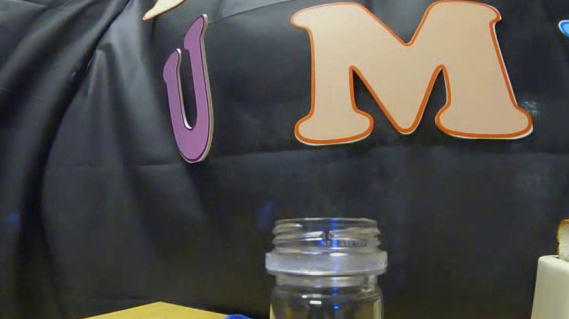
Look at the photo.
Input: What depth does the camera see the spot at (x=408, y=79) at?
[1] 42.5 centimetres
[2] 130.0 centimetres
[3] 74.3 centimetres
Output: 1
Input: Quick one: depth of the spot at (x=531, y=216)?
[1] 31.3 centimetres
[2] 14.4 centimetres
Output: 1
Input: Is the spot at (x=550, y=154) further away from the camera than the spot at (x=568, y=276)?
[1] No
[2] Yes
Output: 2
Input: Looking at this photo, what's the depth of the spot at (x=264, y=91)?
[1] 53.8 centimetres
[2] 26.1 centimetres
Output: 1
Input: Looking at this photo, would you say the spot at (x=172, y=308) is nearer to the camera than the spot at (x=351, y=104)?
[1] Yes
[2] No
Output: 2
